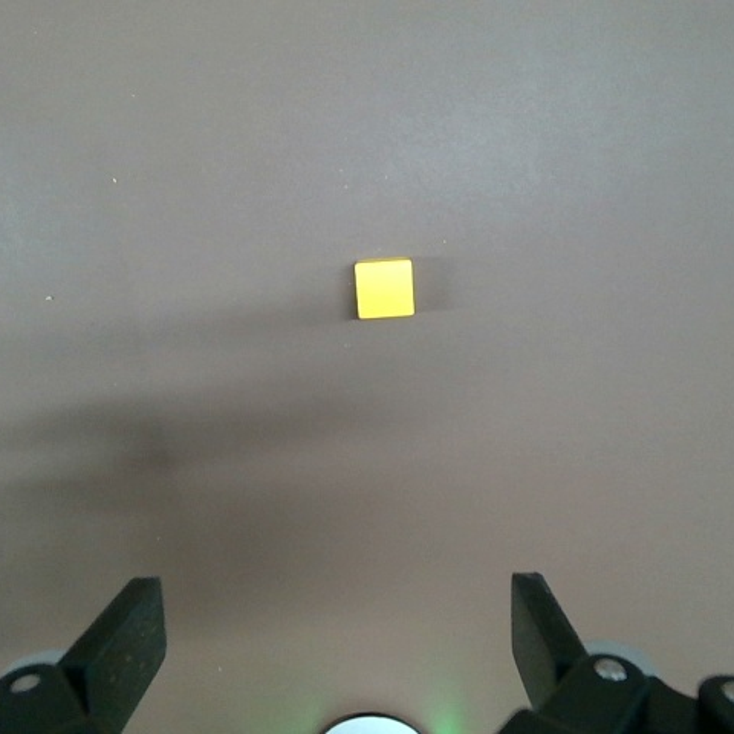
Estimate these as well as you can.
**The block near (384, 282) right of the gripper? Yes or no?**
yes

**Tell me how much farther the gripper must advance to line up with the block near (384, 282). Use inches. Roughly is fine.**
16 inches

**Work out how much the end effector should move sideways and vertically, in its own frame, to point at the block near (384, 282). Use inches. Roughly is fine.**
right: 1 inch and up: 4 inches

